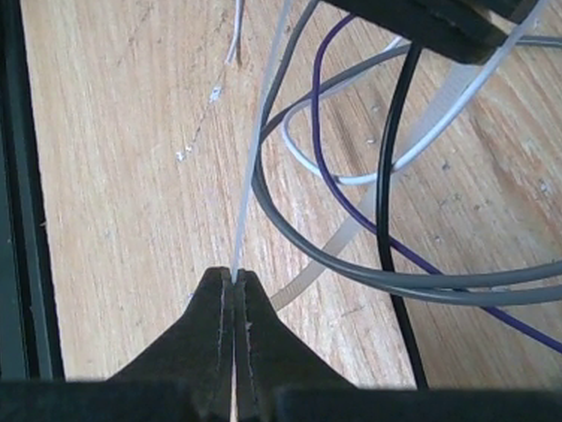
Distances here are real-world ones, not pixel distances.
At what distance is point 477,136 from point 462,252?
3.4 cm

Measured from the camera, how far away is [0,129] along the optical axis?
0.32 metres

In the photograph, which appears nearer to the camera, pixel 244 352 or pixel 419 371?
pixel 244 352

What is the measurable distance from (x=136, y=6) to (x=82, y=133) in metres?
0.07

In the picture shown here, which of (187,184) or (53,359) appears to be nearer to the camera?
(187,184)

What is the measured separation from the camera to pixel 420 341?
17.2 centimetres

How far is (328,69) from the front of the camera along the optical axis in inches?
8.28

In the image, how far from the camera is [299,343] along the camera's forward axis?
96mm

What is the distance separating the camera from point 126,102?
26.9cm

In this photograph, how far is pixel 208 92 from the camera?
241 mm

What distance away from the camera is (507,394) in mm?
35

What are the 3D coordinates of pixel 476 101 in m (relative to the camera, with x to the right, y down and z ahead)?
(0.058, -0.033, 0.178)

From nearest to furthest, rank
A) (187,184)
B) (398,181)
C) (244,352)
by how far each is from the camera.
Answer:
(244,352) < (398,181) < (187,184)

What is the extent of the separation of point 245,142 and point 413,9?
0.14 m

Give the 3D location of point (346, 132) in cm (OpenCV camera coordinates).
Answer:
(2.2, -2.7, 20.1)

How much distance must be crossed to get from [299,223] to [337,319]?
1.41 inches

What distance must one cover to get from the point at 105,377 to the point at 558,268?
0.18 meters

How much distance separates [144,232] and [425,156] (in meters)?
0.12

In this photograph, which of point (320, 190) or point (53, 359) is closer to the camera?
point (320, 190)

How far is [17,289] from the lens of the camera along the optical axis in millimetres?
283

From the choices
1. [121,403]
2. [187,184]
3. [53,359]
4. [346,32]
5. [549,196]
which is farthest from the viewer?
[53,359]

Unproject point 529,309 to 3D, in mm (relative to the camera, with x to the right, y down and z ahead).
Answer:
(66, 26, 159)

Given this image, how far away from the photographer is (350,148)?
0.652 feet
